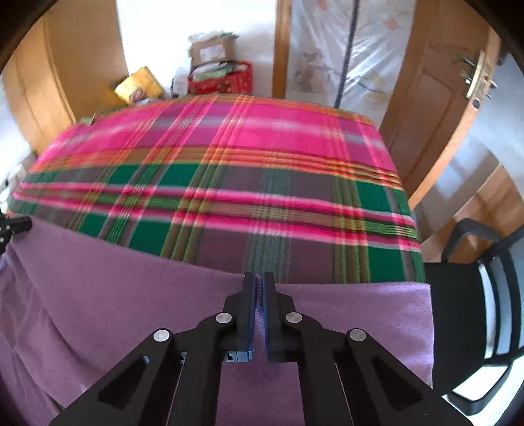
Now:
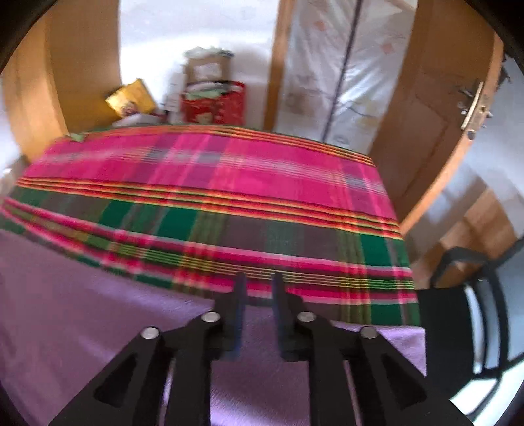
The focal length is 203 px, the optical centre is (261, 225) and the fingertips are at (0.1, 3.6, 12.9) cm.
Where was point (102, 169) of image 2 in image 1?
[112, 141]
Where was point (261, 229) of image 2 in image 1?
[257, 175]
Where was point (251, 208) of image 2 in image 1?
[248, 158]
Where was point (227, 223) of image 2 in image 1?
[225, 172]
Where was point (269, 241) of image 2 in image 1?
[263, 184]
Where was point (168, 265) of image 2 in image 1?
[168, 209]
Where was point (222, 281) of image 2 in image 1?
[216, 218]
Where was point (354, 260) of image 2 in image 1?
[350, 203]
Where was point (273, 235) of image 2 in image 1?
[268, 180]
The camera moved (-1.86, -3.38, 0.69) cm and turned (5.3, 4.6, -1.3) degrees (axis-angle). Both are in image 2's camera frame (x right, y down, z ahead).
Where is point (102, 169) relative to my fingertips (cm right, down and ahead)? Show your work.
In image 1: (112, 141)
Lens distortion: too large to triangulate
Estimated depth ≈ 21.5 cm
Right of the camera ≈ -22.7 cm
Down from the camera ≈ -8.0 cm
From the fingertips = (right, down, depth) - fingertips = (-22.7, -8.0, 21.5) - (0.1, 3.6, 12.9) = (-22.8, -11.6, 8.6) cm
Would the fingertips close on that exact spot? no
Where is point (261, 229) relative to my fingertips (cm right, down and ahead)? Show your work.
In image 1: (257, 175)
Lens distortion: small
With the camera's turn undone = (257, 175) rotated by (-5.3, -4.6, 1.3) degrees = (242, 194)
Shift in y = 194 - 229 = -35 px
Pixels from centre = 194 - 225 = -31 px
Depth = (focal length × move down - pixels from centre × move ahead) / shift = (203 × (-3.38) - (-31) × 0.69) / (-35) = (-686.14 - (-21.39)) / (-35) = -664.75 / (-35) = 19.0 cm
Right of the camera = (x - centre x) × depth / focal length = (261 - 261) × 19.0 / 203 = 0.0 cm
Down from the camera = (y - centre y) × depth / focal length = (229 - 225) × 19.0 / 203 = 0.4 cm
From the fingertips = (right, down, depth) - fingertips = (0.0, 0.4, 19.0) - (0.1, 3.6, 12.9) = (-0.1, -3.2, 6.1) cm
Would the fingertips close on that exact spot? no
